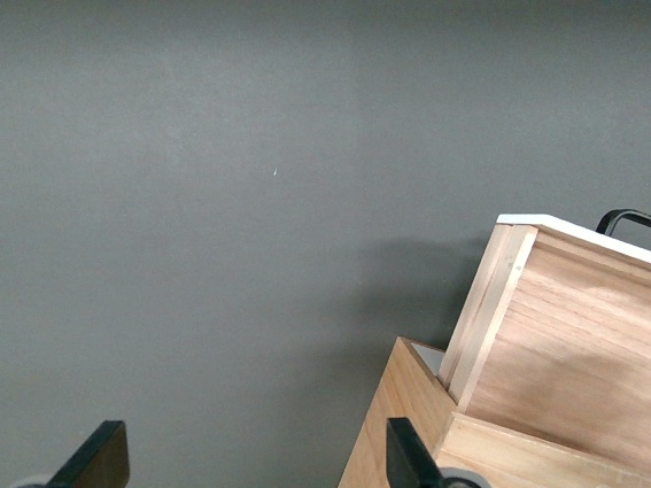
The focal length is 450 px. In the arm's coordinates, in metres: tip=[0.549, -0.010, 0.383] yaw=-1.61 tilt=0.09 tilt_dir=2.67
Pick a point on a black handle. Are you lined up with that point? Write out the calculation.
Black handle: pixel (613, 217)
Spot straight below the gripper: (290, 277)
Gap right in the picture: about 0.289 m
Gap up in the picture: about 0.073 m
Picture right, in the arm's axes = (cos(yaw), sin(yaw)) = (cos(-1.61), sin(-1.61)) = (-0.039, -0.999)
Picture up, in the arm's axes = (-sin(yaw), cos(yaw)) = (0.999, -0.039)
Move = gap right * picture right + gap up * picture up = 0.289 * (-0.039, -0.999) + 0.073 * (0.999, -0.039) = (0.062, -0.292) m
Goal = tip + move = (0.549, -0.010) + (0.062, -0.292) = (0.611, -0.302) m
Length of the move = sqrt(0.062^2 + (-0.292)^2) = 0.299 m
Lined up (within 0.02 m)? 0.299 >= 0.02, so no
